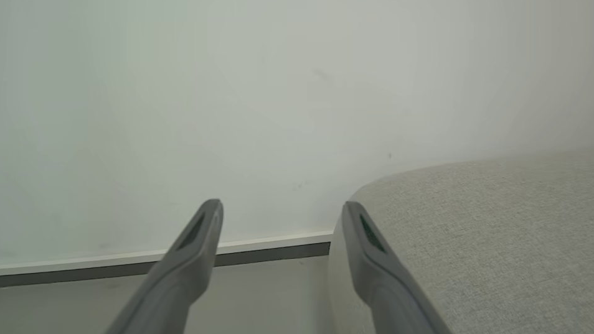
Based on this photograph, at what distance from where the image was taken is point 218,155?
59.6 cm

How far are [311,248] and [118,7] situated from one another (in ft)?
1.984

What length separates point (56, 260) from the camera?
674mm

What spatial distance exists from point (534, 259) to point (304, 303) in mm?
446

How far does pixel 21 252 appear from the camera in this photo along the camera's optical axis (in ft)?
2.153

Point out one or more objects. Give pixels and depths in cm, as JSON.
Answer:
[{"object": "dark skirting", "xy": [76, 272], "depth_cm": 68.8}, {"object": "seat", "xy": [510, 265], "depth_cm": 23.8}]

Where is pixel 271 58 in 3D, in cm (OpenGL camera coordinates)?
(-4.5, 18.9, -52.3)

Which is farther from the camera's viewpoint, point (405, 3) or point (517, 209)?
point (405, 3)

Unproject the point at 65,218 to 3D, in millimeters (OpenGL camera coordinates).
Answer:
(-504, -113, -627)

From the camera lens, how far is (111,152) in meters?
0.570

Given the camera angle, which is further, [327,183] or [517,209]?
[327,183]

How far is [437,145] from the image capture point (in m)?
0.632

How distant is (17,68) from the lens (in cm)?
48.6

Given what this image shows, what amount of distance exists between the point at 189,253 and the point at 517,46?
0.675 metres

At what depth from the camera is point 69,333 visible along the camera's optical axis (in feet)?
1.884

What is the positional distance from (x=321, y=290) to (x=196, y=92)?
18.11 inches

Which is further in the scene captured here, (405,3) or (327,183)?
(327,183)

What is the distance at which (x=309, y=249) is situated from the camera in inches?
28.15
